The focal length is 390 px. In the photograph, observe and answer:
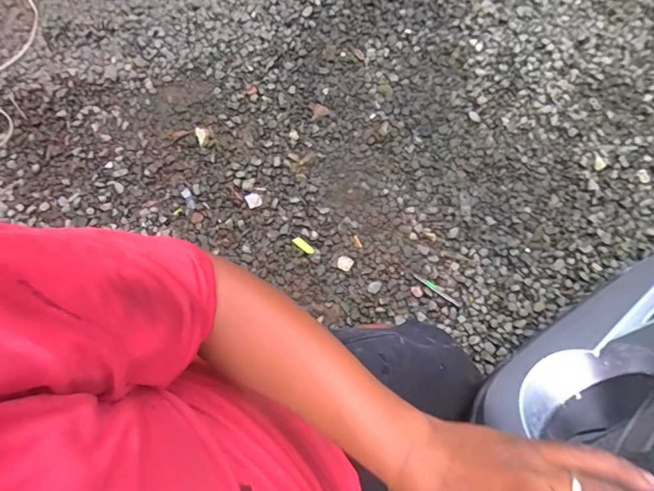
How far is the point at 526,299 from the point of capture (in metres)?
0.94

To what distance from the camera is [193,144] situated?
3.261ft

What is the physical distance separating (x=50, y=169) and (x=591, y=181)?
1381 millimetres

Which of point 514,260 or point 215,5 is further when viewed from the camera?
point 215,5

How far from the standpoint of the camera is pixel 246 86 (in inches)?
41.28

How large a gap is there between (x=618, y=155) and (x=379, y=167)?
61.3 centimetres

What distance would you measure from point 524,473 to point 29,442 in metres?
0.29

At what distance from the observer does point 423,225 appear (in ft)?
3.20

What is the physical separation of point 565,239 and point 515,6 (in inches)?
27.55

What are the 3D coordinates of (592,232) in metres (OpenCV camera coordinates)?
(0.647, -0.032, 0.989)

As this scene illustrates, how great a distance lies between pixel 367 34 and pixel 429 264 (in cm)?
68.2

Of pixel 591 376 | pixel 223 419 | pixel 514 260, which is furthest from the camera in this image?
pixel 514 260

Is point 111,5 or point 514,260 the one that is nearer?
point 514,260

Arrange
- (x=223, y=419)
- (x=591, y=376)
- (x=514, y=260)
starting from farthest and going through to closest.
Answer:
(x=514, y=260)
(x=591, y=376)
(x=223, y=419)

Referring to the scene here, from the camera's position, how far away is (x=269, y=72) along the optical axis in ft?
3.49

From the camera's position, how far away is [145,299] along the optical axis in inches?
9.34

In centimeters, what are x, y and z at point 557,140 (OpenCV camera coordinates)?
(60.2, -27.7, 105.6)

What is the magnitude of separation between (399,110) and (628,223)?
0.63m

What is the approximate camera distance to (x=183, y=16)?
1095 mm

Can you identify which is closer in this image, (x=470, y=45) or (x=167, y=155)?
(x=167, y=155)

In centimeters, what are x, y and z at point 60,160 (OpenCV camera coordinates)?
(-69.1, -21.9, 95.6)

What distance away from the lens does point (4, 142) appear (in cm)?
95.2

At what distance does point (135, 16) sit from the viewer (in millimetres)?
1083
